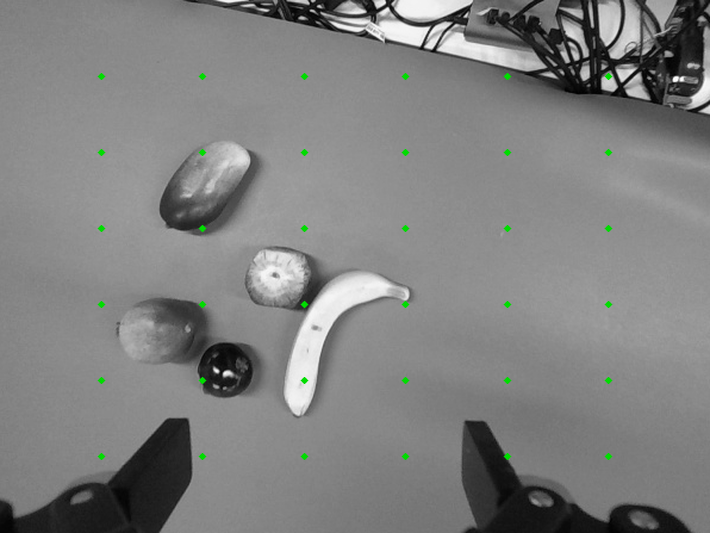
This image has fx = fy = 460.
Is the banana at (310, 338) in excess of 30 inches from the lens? No
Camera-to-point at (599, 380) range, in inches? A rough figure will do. Close to 21 inches.
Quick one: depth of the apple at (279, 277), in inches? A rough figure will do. Its depth is about 19 inches.
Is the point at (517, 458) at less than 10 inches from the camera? No
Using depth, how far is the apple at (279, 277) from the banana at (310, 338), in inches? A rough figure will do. ~3 inches
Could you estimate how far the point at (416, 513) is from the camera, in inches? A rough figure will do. Around 21 inches.
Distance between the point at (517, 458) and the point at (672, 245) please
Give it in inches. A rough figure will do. 12 inches
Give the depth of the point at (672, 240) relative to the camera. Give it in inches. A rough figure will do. I'd say 21 inches.
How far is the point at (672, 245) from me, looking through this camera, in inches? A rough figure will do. The point at (672, 245) sits about 21 inches away.
